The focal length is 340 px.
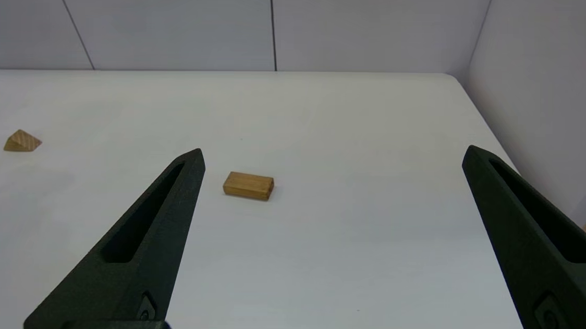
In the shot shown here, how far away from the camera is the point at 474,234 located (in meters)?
0.355

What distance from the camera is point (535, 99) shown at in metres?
0.446

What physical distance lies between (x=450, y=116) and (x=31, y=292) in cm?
59.2

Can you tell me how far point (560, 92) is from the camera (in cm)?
40.0

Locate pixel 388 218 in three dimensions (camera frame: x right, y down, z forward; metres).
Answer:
(0.109, 0.062, 0.379)

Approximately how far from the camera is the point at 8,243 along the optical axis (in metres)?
0.371

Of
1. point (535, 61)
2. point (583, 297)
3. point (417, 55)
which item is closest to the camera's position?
point (583, 297)

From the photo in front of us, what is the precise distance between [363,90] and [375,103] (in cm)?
5.5

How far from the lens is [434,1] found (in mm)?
593

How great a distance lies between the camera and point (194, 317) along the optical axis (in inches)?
11.65

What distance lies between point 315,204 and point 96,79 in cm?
57.3

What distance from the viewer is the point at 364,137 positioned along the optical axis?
0.507 meters

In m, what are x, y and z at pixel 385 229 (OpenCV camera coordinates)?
(0.102, 0.072, 0.367)

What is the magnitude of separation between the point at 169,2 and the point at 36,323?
678 millimetres

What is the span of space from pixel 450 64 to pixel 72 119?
2.309ft

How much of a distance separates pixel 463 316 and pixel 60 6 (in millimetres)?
814

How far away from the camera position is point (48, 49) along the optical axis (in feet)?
2.319

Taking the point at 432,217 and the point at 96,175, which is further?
the point at 96,175

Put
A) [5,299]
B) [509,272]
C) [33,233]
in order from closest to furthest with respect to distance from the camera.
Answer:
1. [509,272]
2. [5,299]
3. [33,233]

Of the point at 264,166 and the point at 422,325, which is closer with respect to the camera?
the point at 422,325

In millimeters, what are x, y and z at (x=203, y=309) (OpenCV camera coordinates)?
(-81, 131, 301)

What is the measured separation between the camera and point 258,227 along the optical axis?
1.236 ft

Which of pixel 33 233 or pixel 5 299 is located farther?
pixel 33 233
